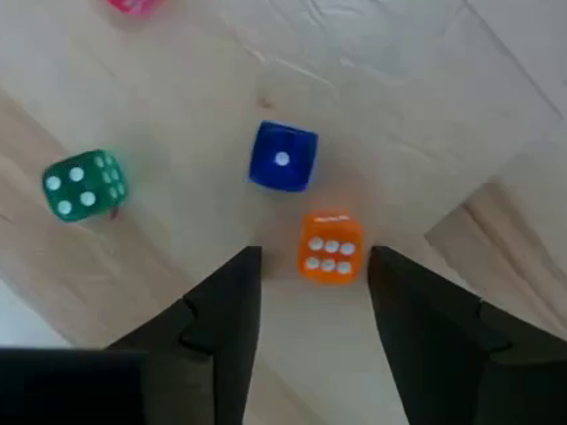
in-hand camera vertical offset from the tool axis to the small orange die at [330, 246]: up: 0.010 meters
